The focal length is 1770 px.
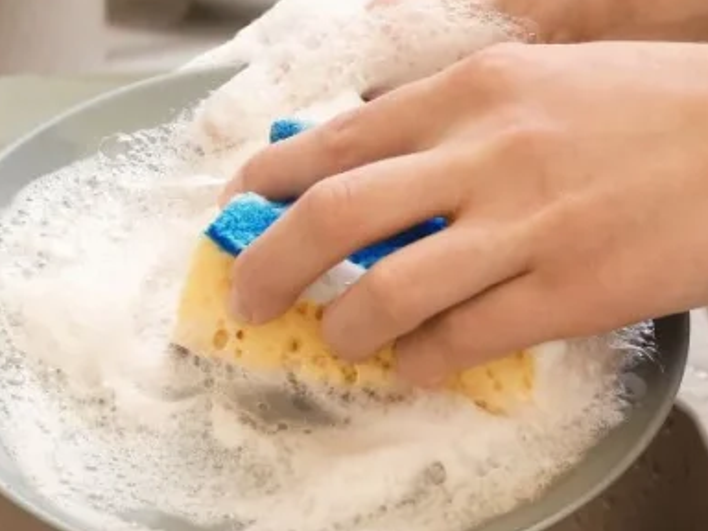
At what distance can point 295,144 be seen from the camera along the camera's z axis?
0.55 m

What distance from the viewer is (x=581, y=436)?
1.79 ft

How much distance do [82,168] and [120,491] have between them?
0.54 feet

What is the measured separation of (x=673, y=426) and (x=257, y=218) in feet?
0.65

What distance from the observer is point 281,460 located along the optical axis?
571 mm

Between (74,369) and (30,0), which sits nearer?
(74,369)

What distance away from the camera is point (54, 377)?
583 mm

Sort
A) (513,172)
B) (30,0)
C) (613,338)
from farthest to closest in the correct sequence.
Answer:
(30,0), (613,338), (513,172)

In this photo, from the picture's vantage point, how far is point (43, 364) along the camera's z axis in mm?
586

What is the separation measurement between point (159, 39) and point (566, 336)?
792 mm

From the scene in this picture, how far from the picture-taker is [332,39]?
664 millimetres

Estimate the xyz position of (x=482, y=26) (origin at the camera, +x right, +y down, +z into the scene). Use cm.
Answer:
(5, -9, 66)

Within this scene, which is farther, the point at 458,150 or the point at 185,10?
the point at 185,10

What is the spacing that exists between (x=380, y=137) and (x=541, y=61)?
5cm

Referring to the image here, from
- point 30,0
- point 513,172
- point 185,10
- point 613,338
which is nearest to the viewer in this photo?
point 513,172

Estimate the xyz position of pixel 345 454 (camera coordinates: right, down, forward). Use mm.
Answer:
(-3, 60, 565)

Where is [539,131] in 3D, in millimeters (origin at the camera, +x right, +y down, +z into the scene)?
(50, -37, 493)

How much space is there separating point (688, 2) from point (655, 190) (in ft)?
0.81

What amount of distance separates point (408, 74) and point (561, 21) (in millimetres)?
64

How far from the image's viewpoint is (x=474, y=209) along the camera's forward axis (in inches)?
19.4

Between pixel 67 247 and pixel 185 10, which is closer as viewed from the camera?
pixel 67 247

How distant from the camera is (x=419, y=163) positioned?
499mm

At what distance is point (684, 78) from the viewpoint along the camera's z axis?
1.61 ft
